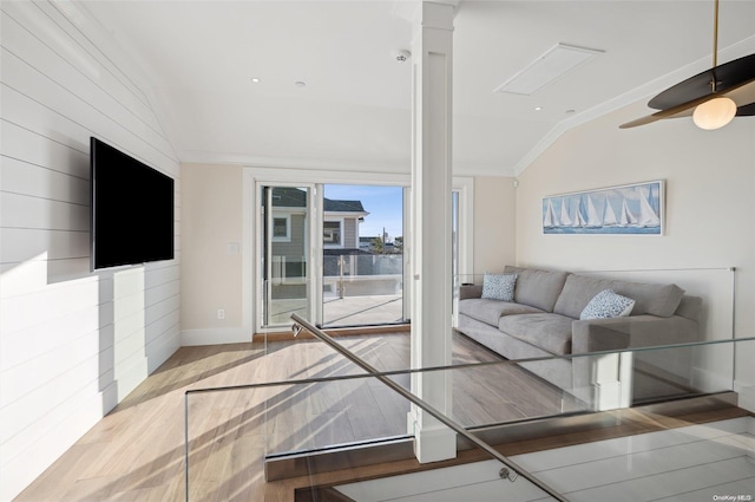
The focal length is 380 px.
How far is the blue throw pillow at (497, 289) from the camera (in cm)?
398.4
